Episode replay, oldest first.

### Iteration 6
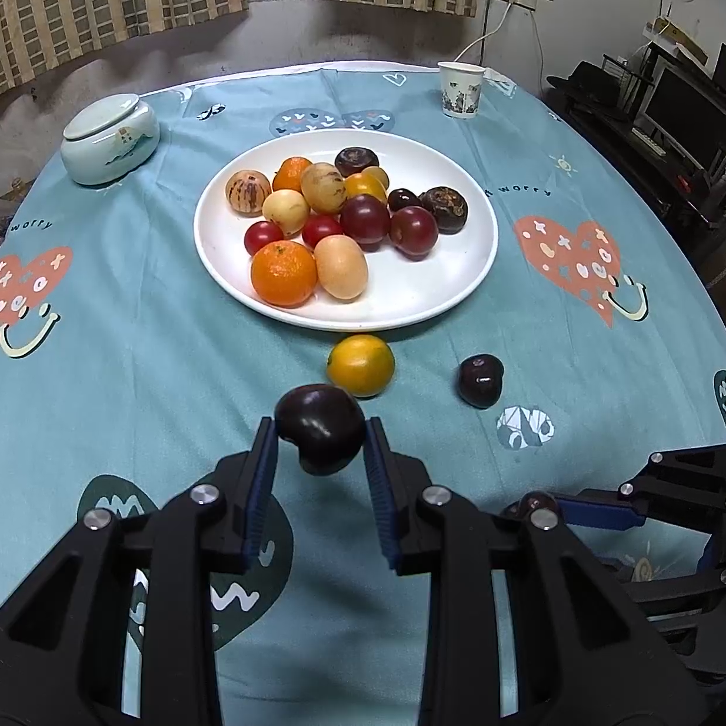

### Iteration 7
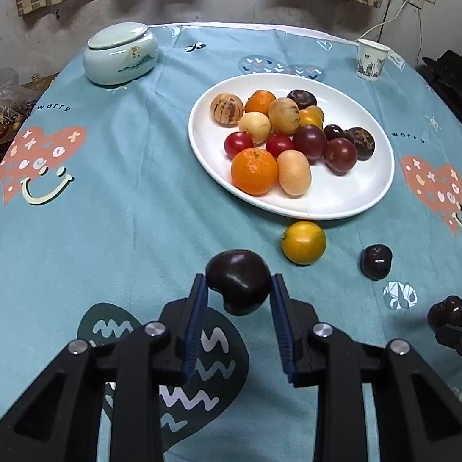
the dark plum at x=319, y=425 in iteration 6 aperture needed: 2.5 cm.
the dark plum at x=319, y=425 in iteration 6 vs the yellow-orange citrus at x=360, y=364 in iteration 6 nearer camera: The dark plum.
